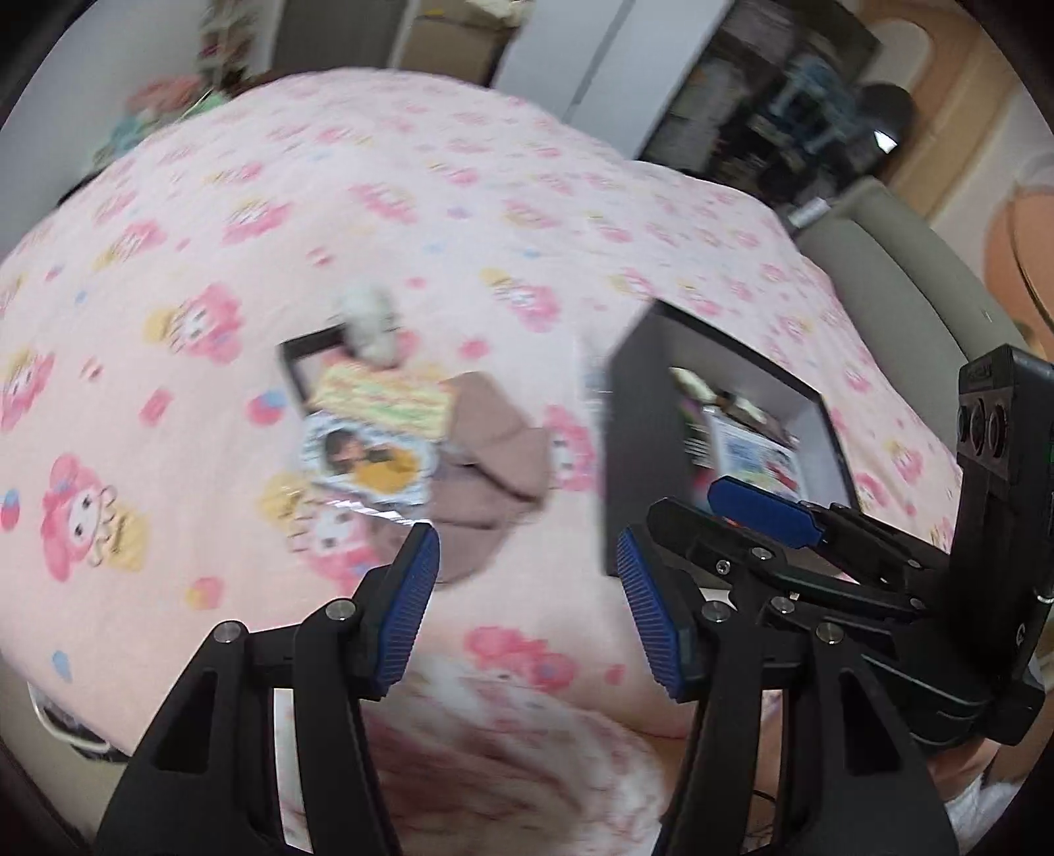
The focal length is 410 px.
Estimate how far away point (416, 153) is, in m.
0.552
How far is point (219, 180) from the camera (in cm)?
34.9
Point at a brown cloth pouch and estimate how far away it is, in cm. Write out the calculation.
Pixel: (492, 477)
Opposite edges: (436, 472), (545, 494)
Size in the image = sqrt((545 - 436)^2 + (494 - 472)^2) = 111 px
Actual size: about 8.2 cm
Distance from the camera = focal length * actual size / size in the image = 410 * 8.2 / 111 = 30.3 cm
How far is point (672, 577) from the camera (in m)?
0.090
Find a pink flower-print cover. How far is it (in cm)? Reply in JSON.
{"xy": [518, 245], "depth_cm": 50.1}
